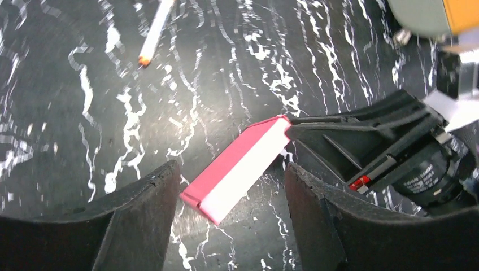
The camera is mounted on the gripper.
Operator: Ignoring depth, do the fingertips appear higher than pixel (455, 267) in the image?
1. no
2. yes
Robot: 2
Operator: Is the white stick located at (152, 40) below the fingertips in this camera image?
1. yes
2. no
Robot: 2
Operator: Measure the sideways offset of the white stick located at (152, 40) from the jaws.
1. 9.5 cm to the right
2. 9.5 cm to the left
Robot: 2
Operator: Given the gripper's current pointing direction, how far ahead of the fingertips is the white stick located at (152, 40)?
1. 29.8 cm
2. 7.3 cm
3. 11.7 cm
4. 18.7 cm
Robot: 4
